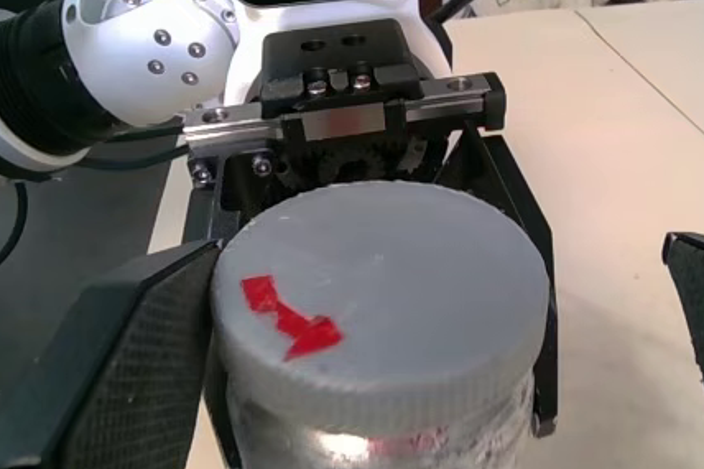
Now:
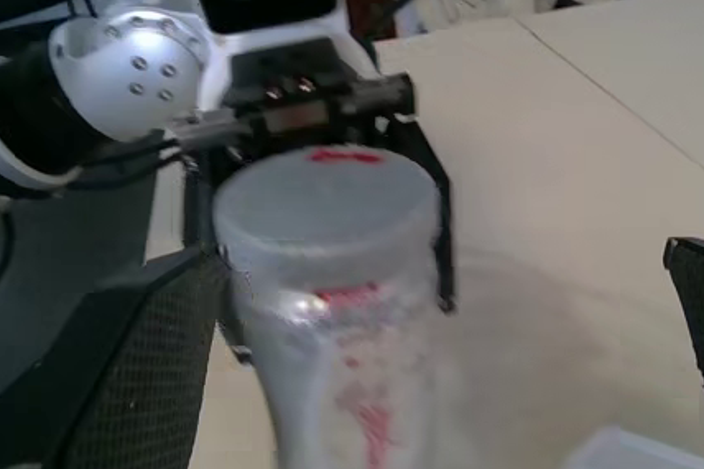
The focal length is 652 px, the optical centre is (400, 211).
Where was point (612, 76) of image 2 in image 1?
[677, 85]
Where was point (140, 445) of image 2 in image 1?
on the gripper
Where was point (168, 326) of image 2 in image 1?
on the gripper
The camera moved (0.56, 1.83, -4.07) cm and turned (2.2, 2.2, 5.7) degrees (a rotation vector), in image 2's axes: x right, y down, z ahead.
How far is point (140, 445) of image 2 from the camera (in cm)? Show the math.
In image 1: it moves with the camera, so can't triangulate
Depth by eye ≈ 7.0 cm
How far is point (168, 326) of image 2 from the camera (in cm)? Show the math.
In image 1: it moves with the camera, so can't triangulate
Depth by eye ≈ 7.8 cm
